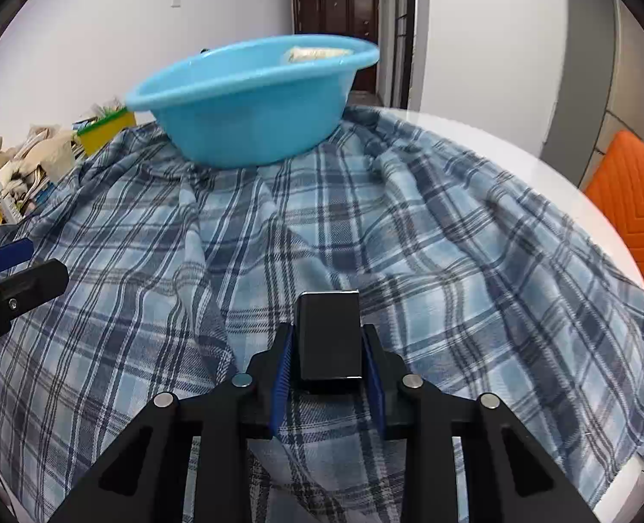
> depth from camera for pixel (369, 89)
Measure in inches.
About 133.2 inches
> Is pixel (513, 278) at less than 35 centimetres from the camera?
Yes
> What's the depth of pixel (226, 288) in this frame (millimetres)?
About 159 millimetres
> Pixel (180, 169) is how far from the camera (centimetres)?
About 25.8 centimetres
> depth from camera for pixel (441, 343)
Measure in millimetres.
About 131 millimetres
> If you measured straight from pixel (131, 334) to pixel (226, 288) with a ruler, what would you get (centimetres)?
About 7.6 centimetres
